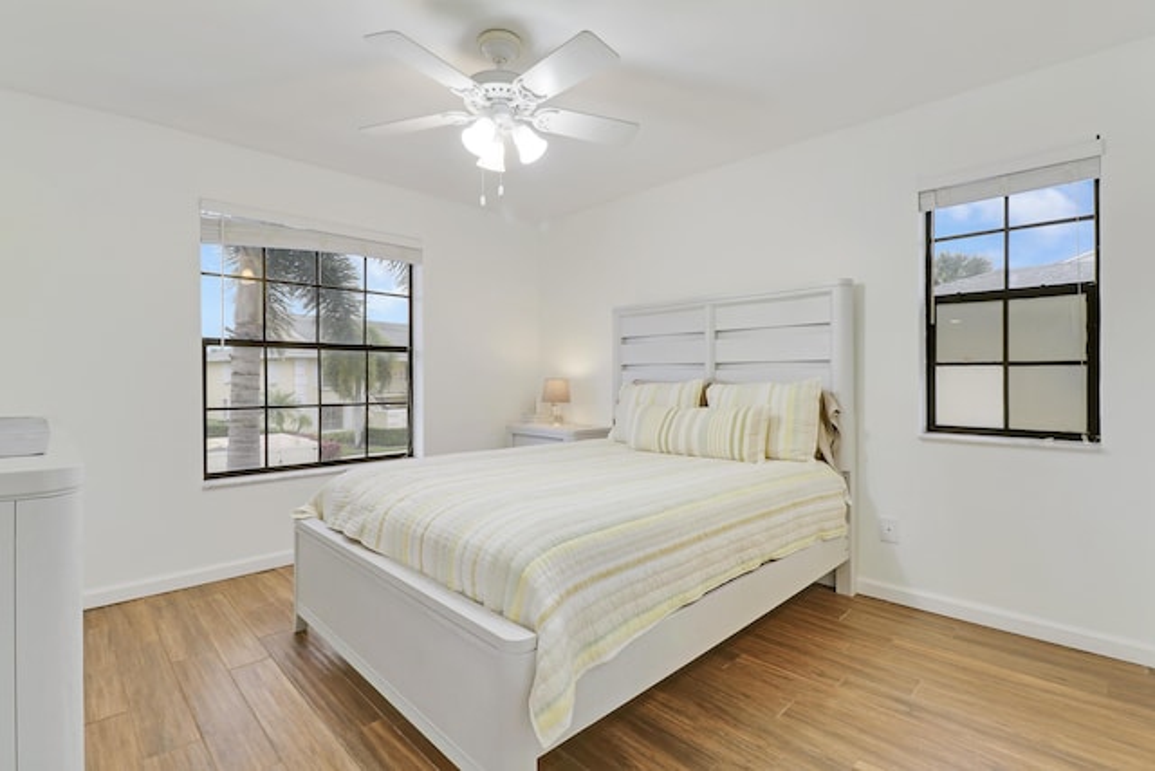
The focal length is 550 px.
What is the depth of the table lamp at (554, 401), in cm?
439.8
